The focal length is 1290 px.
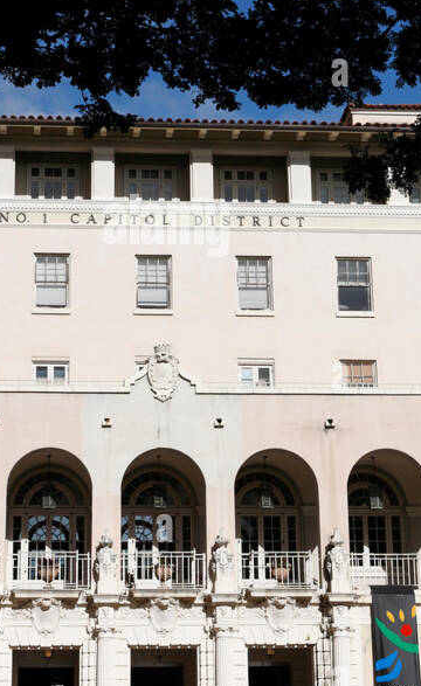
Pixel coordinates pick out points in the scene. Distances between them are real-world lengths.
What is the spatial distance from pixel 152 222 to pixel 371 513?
39.4 ft

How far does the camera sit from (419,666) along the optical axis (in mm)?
37280

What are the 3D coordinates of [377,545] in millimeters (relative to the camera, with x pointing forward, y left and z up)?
(42552, -5400, -6551)

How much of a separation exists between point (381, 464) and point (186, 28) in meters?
33.0

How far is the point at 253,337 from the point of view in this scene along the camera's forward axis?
43.1 m

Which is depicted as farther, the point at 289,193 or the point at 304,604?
the point at 289,193

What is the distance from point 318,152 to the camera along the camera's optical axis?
45.2 metres

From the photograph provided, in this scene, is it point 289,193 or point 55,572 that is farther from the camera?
point 289,193

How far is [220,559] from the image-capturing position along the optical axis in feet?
122

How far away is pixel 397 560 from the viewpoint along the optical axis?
41615mm

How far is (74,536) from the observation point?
41.8m

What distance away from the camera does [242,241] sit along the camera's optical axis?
143 ft

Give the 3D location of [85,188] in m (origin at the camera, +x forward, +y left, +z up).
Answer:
(45.04, 4.37, 5.42)

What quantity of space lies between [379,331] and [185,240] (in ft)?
23.6

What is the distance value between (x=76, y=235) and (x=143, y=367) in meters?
6.56

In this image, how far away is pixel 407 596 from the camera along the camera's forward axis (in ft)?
123

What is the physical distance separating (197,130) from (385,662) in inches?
728

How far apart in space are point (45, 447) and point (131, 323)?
6.36 m

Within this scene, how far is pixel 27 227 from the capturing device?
43.1 m

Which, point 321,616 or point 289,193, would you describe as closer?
point 321,616

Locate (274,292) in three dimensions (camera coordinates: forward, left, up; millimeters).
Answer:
(43320, -2128, 1694)
